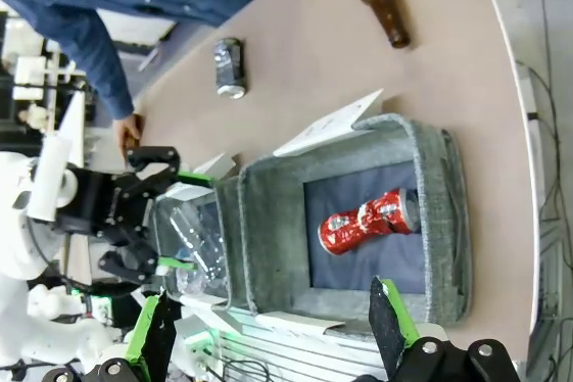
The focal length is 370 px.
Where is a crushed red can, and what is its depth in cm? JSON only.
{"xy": [392, 212], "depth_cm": 39.0}
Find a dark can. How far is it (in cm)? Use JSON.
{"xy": [229, 58], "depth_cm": 65.8}
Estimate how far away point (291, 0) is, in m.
0.570
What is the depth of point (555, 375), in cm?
82.9
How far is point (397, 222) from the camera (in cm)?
38.8
